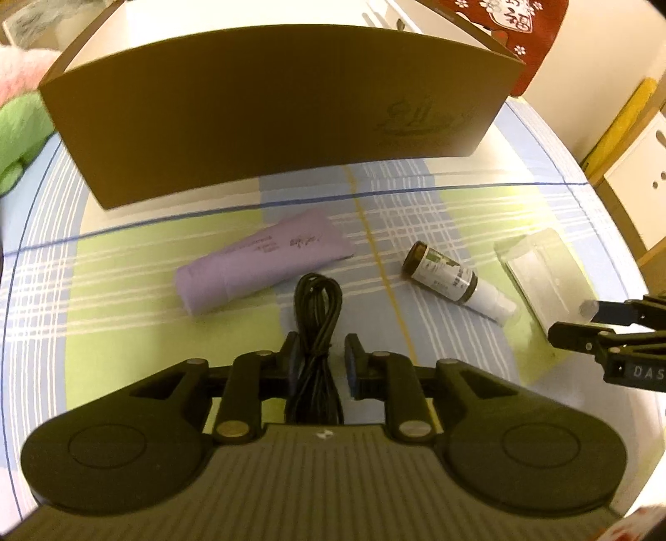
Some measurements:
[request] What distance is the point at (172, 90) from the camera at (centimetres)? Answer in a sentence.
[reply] From the lens, the point at (172, 90) is about 13.3 cm away.
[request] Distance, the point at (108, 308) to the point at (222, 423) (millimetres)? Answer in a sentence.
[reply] The estimated distance from the point at (222, 423) to the point at (108, 308) is 150 mm.
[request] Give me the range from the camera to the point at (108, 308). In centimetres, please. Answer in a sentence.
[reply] The distance from the camera to the point at (108, 308) is 16.0 cm.
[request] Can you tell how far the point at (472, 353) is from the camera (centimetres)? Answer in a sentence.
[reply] The point at (472, 353) appears at a camera distance of 17.8 cm.
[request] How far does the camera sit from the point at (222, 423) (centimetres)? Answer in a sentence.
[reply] The distance from the camera to the point at (222, 423) is 6.2 cm.
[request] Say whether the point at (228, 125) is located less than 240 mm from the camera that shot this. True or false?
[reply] True
